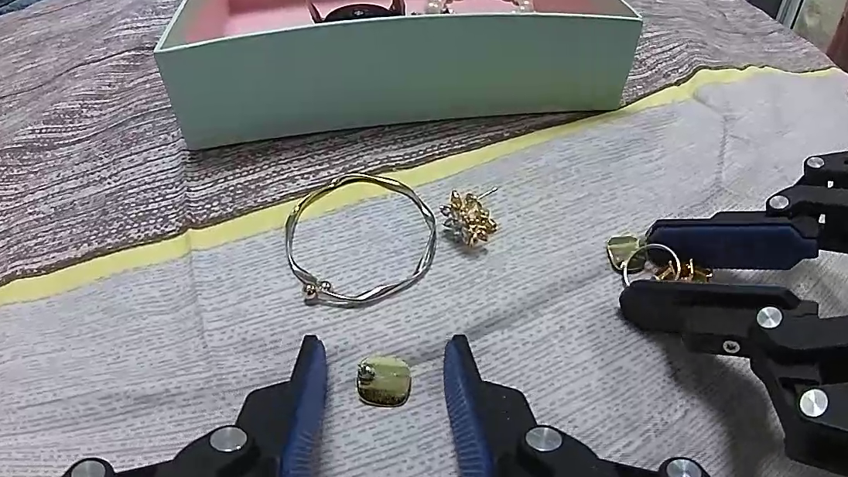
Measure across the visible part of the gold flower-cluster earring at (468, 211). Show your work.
Physical span: about 1.7 cm
Opposite edges: (467, 192), (471, 247)
Span in the image = sqrt((471 - 467)^2 + (247 - 192)^2) = 55 px
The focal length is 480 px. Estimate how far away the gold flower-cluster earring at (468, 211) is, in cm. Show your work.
Depth = focal length * physical span / span in the image = 480 * 1.7 / 55 = 14.8 cm
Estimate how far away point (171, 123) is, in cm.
20.3
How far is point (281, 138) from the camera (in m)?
0.190
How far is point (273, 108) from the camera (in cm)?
17.8
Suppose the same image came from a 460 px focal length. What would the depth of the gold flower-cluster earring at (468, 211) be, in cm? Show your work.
Depth = focal length * physical span / span in the image = 460 * 1.7 / 55 = 14.2 cm
